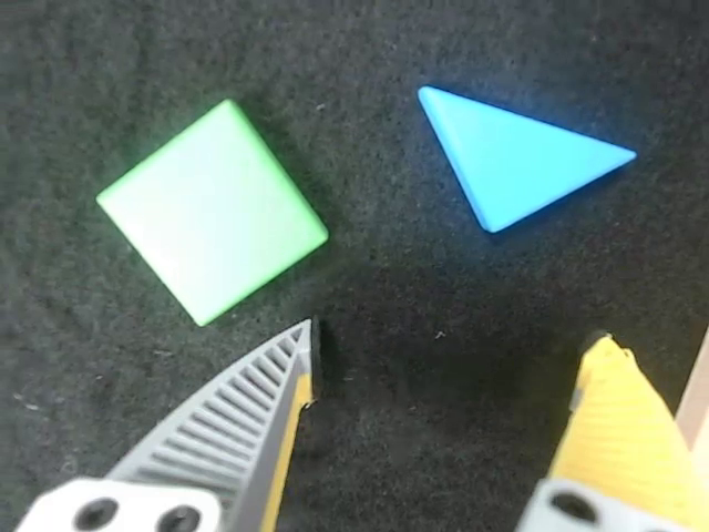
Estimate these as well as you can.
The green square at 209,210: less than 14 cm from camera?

yes

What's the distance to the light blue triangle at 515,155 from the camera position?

~11 cm

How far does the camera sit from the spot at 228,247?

~11 cm

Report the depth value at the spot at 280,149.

~11 cm

